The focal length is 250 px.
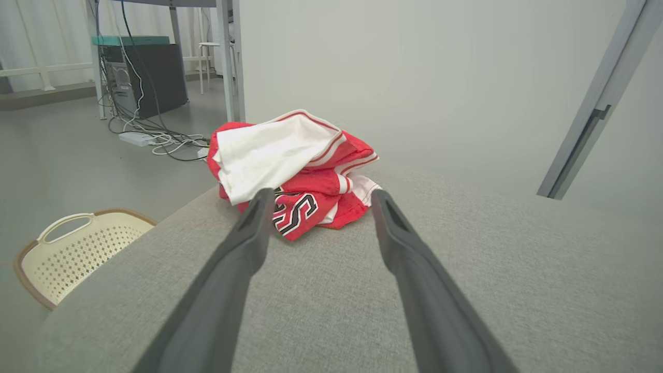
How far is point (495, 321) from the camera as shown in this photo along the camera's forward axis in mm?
212

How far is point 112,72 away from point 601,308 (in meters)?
2.304

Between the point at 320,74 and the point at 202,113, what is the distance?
1.695 m

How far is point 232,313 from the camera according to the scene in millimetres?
65

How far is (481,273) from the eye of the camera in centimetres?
25.4

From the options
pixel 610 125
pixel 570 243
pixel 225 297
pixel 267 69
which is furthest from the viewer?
pixel 267 69

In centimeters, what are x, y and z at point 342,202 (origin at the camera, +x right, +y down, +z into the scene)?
(1.5, 2.9, 32.4)

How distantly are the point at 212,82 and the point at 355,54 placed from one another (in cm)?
303.4

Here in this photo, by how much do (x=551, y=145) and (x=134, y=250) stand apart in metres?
0.882

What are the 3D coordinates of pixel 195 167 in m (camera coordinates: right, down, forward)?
(-0.728, -0.068, 1.365)

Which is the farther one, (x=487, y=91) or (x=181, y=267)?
(x=487, y=91)

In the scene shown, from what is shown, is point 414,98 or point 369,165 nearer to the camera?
point 369,165

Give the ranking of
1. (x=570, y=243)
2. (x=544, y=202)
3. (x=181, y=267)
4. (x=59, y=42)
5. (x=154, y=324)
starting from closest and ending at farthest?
(x=154, y=324) → (x=181, y=267) → (x=570, y=243) → (x=544, y=202) → (x=59, y=42)

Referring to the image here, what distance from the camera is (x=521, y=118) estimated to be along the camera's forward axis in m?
0.644

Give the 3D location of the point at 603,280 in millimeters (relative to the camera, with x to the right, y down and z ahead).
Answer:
(285, 105, 252)

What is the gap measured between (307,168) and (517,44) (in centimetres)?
63.2

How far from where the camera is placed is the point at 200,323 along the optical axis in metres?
0.056

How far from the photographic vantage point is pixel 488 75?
0.634 m

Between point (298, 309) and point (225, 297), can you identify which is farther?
point (298, 309)

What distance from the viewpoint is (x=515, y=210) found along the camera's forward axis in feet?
1.197

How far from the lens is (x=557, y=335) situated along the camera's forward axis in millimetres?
202

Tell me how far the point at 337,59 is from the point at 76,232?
829 millimetres

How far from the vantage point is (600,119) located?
0.580 meters
